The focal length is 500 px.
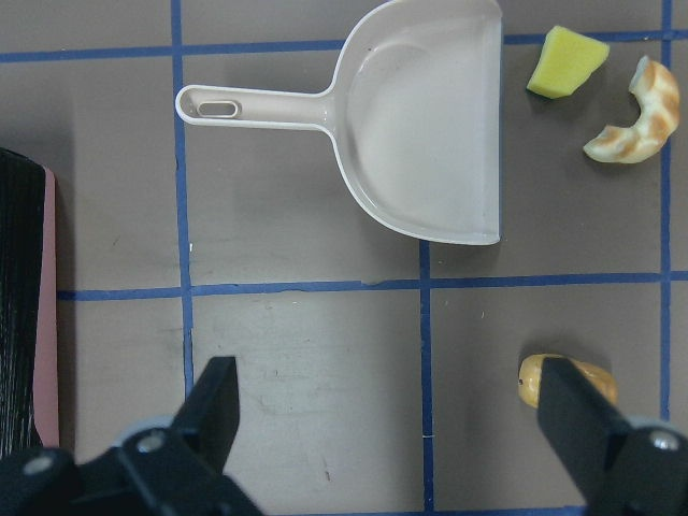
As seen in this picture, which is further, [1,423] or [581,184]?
[581,184]

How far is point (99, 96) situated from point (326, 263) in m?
0.287

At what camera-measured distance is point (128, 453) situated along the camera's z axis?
97 millimetres

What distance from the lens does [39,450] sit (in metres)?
0.099

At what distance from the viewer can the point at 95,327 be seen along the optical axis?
0.492m

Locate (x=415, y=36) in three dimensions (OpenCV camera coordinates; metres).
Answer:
(0.066, -0.219, 0.492)

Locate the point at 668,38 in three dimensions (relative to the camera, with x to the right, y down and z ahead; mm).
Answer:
(332, -227, 514)

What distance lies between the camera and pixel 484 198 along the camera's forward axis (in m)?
0.500

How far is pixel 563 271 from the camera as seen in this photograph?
1.642 feet

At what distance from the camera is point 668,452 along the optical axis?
0.319 feet

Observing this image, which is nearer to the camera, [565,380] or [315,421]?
[565,380]

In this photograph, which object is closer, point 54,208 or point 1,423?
point 1,423

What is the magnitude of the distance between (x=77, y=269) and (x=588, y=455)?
502 millimetres

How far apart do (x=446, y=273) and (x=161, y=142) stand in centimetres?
31.6

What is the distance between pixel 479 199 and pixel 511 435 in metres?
0.236

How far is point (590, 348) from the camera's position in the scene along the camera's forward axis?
1.627 ft

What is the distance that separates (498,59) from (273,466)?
0.459m

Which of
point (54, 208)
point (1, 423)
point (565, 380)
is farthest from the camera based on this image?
point (54, 208)

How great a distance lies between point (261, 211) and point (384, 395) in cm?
22.1

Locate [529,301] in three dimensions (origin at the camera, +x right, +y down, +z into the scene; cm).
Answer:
(18.1, 4.5, 49.8)

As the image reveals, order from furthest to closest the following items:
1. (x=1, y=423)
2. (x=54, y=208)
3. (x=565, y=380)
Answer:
1. (x=54, y=208)
2. (x=1, y=423)
3. (x=565, y=380)

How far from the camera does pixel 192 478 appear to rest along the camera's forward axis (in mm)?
89

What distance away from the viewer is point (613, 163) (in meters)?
0.509
